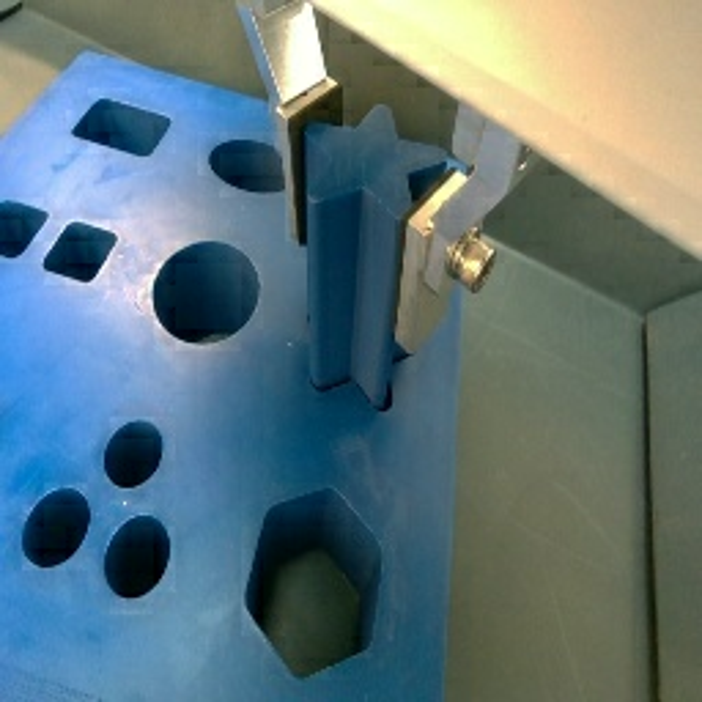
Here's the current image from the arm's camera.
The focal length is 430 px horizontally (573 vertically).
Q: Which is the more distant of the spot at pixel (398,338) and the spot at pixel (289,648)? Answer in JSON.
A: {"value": "spot at pixel (289,648)"}
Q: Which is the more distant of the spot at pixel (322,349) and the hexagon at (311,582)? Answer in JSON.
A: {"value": "hexagon at (311,582)"}
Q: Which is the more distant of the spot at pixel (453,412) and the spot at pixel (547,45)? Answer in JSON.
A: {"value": "spot at pixel (453,412)"}
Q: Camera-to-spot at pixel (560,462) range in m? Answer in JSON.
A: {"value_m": 0.225}
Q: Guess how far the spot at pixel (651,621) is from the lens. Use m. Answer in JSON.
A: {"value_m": 0.194}
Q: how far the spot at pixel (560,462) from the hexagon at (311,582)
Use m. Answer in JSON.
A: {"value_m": 0.140}
